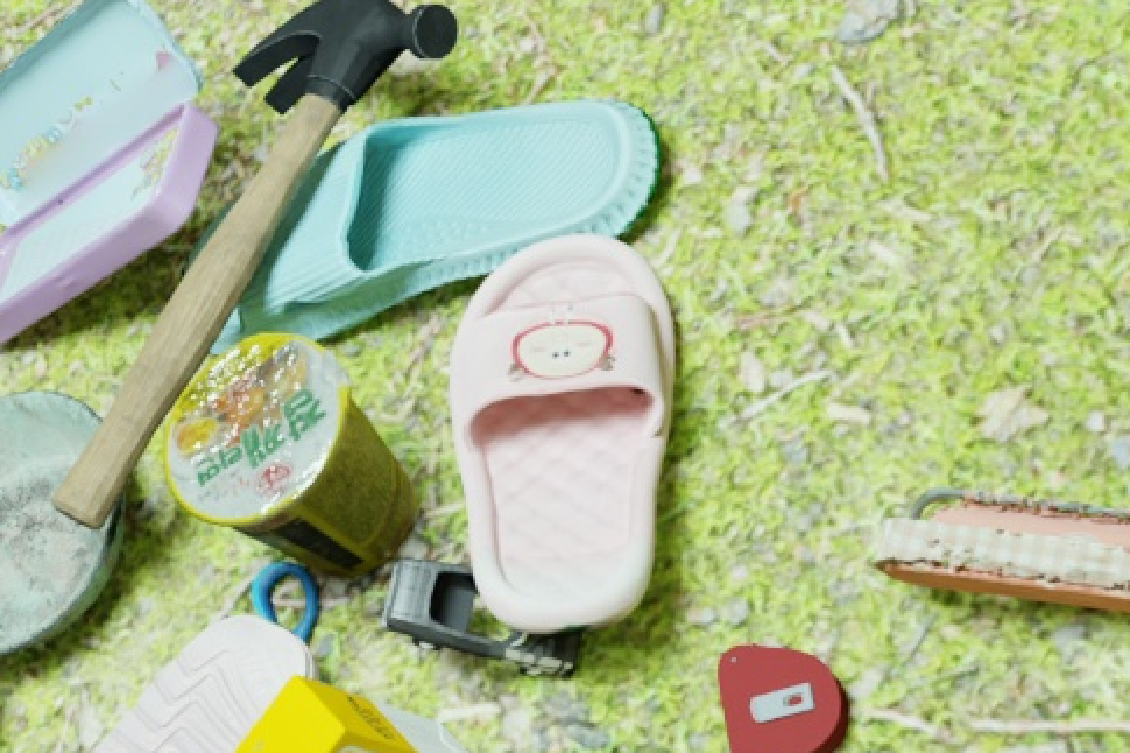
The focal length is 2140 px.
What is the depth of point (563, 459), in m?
0.96
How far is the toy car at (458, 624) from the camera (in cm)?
98.6
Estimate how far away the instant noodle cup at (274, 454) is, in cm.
103.6
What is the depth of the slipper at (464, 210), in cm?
109.5
